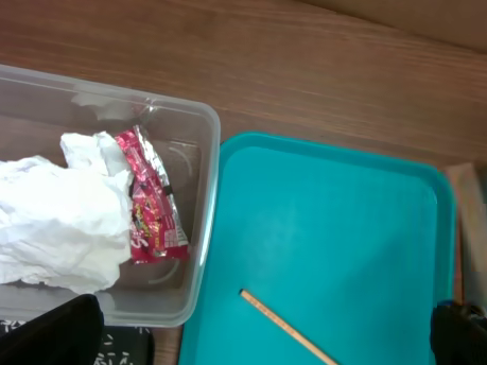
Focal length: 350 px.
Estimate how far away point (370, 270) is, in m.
0.408
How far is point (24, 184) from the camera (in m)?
0.331
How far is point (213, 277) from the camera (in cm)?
37.1
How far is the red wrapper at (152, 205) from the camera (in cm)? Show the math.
Physical size: about 13.1 cm
Endpoints: (142, 131), (161, 260)
Size in the image = sqrt((161 - 142)^2 + (260 - 131)^2) = 130 px
Depth = focal length * physical size / size in the image = 350 * 13.1 / 130 = 35.3 cm
